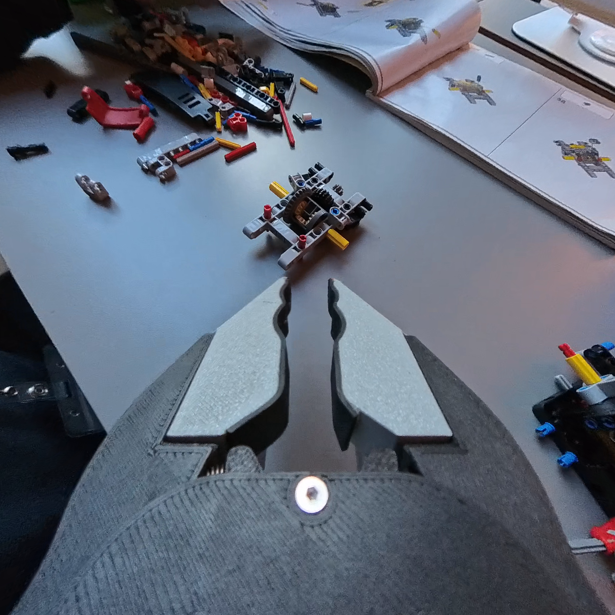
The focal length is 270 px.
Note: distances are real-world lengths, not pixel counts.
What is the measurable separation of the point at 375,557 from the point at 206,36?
445 mm

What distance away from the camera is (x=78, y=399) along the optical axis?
0.17 metres

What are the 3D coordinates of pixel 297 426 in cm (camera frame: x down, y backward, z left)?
(6.5, -14.9, 0.5)

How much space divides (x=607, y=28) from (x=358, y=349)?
63.9 centimetres

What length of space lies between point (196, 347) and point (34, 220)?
0.20 m

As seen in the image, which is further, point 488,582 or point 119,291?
point 119,291

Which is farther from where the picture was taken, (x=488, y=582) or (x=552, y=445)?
(x=552, y=445)

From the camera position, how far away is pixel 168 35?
289 millimetres

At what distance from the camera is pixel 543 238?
21.9 centimetres

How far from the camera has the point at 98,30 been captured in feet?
0.99

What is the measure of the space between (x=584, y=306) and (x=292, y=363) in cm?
21.3

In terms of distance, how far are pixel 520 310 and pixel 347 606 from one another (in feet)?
0.70

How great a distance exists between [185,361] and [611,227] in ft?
1.08

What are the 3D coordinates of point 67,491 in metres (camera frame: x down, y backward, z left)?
(0.103, -0.154, 0.134)

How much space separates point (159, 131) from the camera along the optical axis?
9.48 inches

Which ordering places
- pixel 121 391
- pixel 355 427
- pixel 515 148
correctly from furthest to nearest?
pixel 515 148
pixel 121 391
pixel 355 427

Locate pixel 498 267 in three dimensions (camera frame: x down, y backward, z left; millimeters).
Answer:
(-30, -204, -144)

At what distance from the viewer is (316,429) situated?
0.490ft

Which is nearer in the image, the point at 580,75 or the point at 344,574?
the point at 344,574

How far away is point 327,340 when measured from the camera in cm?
17.1

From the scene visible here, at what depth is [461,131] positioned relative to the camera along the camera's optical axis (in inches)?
10.28

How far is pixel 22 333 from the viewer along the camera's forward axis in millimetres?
258

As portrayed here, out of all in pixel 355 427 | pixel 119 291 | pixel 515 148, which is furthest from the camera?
pixel 515 148
